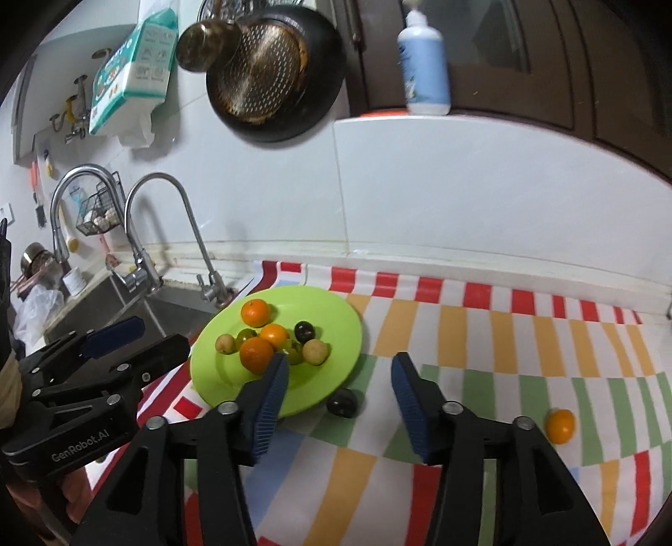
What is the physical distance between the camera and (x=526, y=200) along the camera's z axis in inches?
10.40

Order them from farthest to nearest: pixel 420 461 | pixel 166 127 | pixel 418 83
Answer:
pixel 166 127 > pixel 418 83 > pixel 420 461

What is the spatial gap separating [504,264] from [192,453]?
1.311ft

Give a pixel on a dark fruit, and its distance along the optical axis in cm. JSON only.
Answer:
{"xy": [342, 402], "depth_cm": 21.9}

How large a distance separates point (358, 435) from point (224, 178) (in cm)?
44.3

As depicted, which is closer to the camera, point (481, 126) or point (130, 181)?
point (481, 126)

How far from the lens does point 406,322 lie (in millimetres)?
325

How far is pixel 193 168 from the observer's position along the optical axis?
1.328ft

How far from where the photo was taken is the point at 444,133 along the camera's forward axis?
25.8 centimetres

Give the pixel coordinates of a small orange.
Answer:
(560, 425)

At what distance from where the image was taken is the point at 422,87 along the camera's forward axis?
0.236m

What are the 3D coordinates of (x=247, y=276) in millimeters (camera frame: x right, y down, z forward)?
(-179, -23, 476)

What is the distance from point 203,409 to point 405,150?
0.396 m

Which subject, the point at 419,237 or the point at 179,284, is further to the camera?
the point at 179,284

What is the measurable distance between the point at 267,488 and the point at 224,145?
47.6cm

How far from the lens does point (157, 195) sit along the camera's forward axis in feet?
1.580

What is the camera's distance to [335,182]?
34.8cm

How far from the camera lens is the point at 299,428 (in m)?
0.221

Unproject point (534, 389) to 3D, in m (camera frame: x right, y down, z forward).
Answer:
(0.210, 0.109, 0.206)
